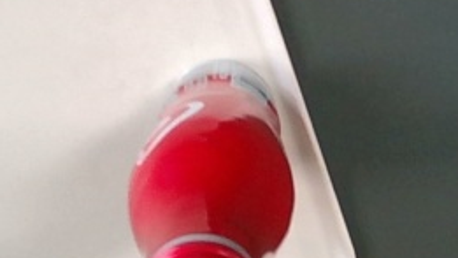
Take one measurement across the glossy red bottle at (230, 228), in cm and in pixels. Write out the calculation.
Real size: about 4.6 cm
Edge pixels: (132, 228), (286, 228)
Size in pixels = 286 - 132 = 154 px
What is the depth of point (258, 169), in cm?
19.9
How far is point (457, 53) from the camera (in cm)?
31.1
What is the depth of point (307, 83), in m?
0.312
